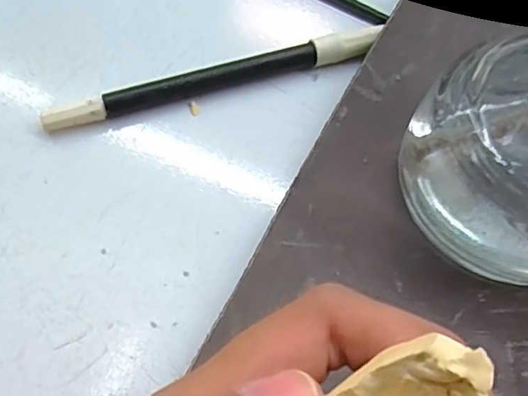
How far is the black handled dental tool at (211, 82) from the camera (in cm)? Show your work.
Edge pixels: (39, 122), (378, 36)
Physical size across the view ≈ 13.5 cm
Size in pixels = sqrt((378 - 39)^2 + (122 - 36)^2) = 350 px
Focal length ≈ 530 px
Distance from the camera = focal length * physical size / size in pixels = 530 * 13.5 / 350 = 20.4 cm
